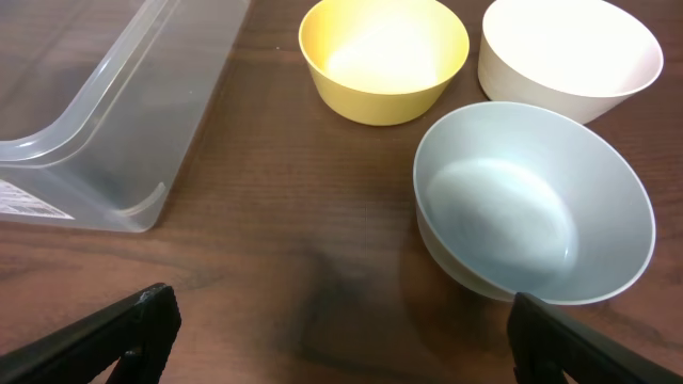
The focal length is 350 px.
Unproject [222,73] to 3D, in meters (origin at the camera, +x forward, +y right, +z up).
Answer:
(0.287, -0.096, 0.098)

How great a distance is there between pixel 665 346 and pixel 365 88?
240 mm

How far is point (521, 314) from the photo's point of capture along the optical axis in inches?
3.40

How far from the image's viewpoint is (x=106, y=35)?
12.34 inches

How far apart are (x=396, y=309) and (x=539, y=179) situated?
13.0 centimetres

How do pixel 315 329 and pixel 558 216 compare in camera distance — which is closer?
pixel 315 329

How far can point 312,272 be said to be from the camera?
0.655 ft

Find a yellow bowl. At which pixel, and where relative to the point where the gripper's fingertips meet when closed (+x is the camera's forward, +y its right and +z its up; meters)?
[381,53], offset (0.201, 0.037, 0.152)

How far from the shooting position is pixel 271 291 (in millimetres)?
194

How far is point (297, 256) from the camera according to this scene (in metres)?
0.205

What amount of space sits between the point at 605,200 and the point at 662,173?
0.080 m

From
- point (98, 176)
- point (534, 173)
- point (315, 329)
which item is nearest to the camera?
point (98, 176)

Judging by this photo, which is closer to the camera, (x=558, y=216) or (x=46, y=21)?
(x=558, y=216)

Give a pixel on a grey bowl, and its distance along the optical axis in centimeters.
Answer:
[535, 203], 22.1 centimeters

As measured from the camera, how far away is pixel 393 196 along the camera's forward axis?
22.5 centimetres

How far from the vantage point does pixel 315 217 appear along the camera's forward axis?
0.218 meters

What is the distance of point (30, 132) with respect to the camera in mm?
255

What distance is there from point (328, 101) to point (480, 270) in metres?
0.153

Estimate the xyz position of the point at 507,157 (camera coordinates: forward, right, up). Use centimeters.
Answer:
(23.4, 11.5, 2.3)
